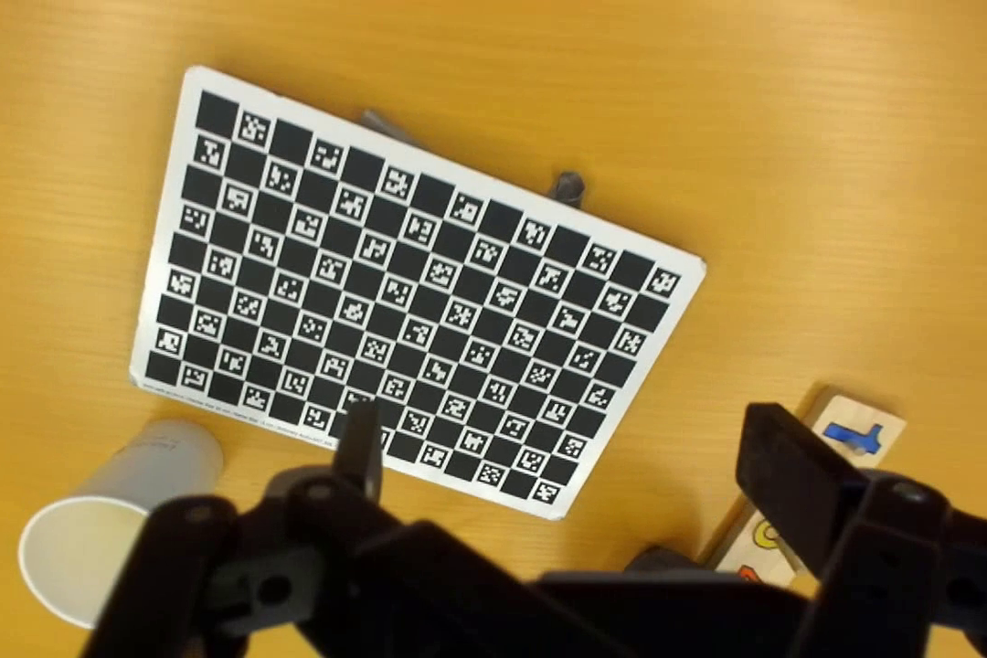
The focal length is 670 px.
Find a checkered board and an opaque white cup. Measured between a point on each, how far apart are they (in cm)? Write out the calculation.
Checkered board: pixel (366, 275), depth ≈ 38.6 cm
Opaque white cup: pixel (79, 535), depth ≈ 38.0 cm
Offset in the image plane ≈ 22.0 cm
Depth offset = 38.6 - 38.0 = 0.6 cm
Total distance = sqrt(offset in the image plane^2 + depth offset^2) = sqrt(22.0^2 + 0.6^2) = 22.0 cm
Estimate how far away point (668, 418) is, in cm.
43.4
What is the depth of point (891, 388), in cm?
42.4
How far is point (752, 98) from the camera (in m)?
0.36
